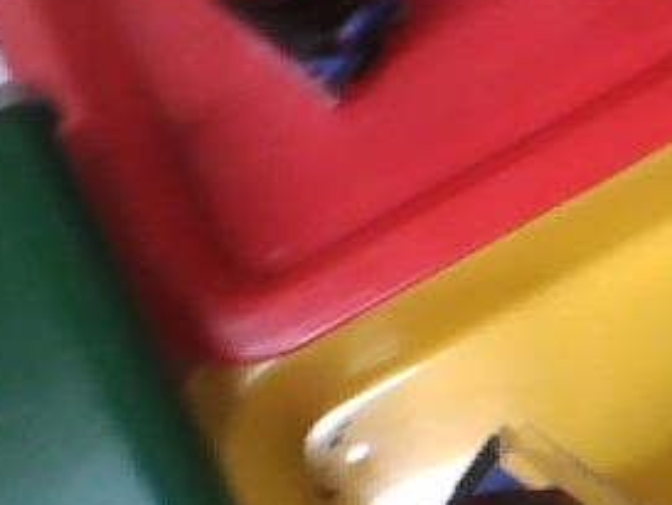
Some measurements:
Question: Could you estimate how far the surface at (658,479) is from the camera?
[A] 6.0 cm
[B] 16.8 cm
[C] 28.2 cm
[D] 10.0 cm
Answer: C

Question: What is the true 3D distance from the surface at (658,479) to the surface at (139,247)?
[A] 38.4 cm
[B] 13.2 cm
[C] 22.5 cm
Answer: B

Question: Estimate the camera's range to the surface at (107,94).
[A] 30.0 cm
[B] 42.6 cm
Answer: A

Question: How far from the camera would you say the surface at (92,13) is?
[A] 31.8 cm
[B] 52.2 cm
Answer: A

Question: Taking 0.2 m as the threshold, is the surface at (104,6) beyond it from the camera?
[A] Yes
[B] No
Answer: A

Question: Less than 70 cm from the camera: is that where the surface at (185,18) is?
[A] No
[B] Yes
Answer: B

